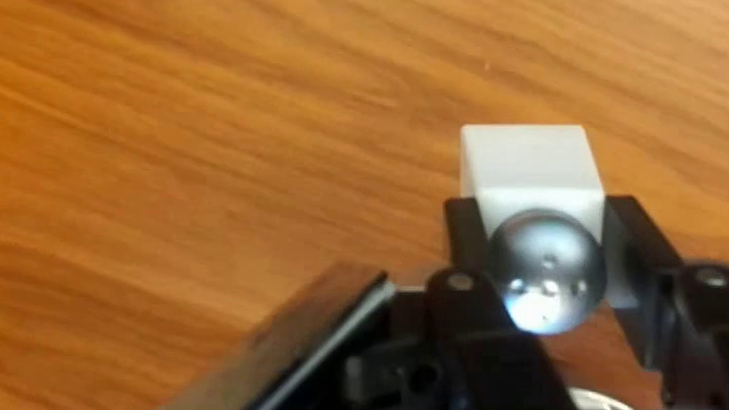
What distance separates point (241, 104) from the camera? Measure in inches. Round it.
13 in
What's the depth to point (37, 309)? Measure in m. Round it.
0.36 m
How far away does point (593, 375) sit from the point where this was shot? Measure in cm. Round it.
33 cm
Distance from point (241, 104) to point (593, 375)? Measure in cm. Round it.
19 cm
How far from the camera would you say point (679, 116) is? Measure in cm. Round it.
29 cm
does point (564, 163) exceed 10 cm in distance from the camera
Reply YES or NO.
YES
